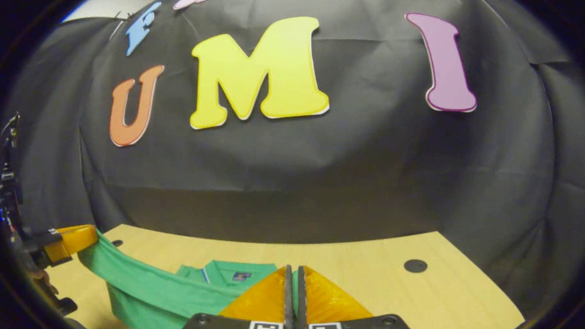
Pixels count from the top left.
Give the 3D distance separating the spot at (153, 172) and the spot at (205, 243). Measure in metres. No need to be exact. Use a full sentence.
Going straight from the spot at (153, 172) to the spot at (205, 243) covers 0.28 metres.

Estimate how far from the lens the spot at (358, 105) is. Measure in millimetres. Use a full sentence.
The spot at (358, 105) sits 392 millimetres from the camera.

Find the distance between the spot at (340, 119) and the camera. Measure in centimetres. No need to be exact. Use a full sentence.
In camera coordinates, the spot at (340, 119) has a depth of 40 centimetres.

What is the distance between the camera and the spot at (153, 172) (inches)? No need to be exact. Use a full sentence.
From the lens, the spot at (153, 172) is about 20 inches away.

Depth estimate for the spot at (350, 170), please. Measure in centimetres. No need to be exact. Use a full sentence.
Relative to the camera, the spot at (350, 170) sits at a depth of 42 centimetres.

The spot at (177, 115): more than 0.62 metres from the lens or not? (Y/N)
N

